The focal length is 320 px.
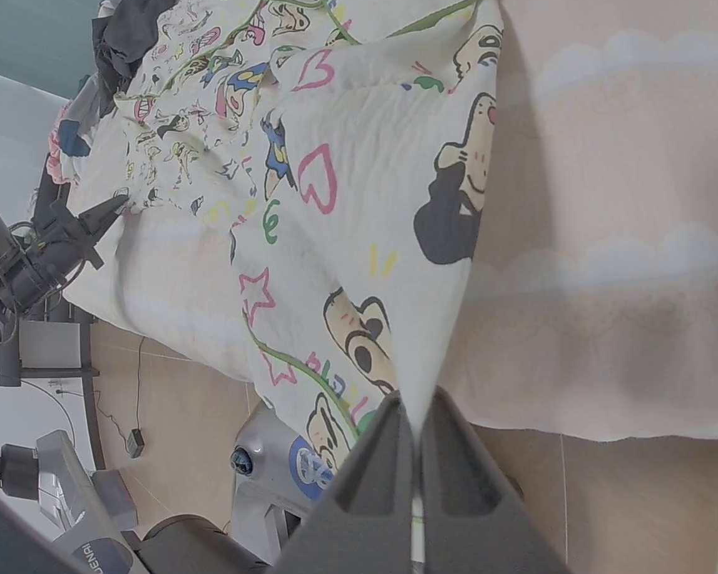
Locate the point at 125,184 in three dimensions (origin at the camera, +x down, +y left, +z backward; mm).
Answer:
(-132, 350, -414)

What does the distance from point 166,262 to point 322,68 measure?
0.259 m

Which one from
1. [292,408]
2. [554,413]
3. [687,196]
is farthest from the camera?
[292,408]

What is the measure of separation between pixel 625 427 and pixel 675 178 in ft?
0.313

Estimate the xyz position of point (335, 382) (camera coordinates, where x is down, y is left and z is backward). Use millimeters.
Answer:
(36, 9, -123)

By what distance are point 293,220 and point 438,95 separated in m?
0.076

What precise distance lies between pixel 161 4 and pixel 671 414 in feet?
2.826

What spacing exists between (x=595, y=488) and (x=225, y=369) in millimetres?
607

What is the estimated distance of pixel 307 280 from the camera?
129 millimetres

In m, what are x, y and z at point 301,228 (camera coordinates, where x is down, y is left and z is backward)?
(-0.023, 0.023, -0.129)

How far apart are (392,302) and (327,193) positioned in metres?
0.043

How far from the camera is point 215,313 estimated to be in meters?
0.230

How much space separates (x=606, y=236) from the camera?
9.3 centimetres

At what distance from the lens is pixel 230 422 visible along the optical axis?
3.405ft

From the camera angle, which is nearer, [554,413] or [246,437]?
[554,413]

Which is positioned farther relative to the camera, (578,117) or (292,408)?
(292,408)

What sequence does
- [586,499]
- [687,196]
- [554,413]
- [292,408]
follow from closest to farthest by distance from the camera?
[687,196], [554,413], [292,408], [586,499]

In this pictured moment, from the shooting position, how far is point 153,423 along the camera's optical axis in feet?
4.692

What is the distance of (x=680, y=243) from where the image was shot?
0.075m

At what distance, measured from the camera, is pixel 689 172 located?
0.231ft

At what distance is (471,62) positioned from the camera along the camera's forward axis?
101mm

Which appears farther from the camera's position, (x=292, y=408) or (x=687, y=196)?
(x=292, y=408)

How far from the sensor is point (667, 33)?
0.204 feet
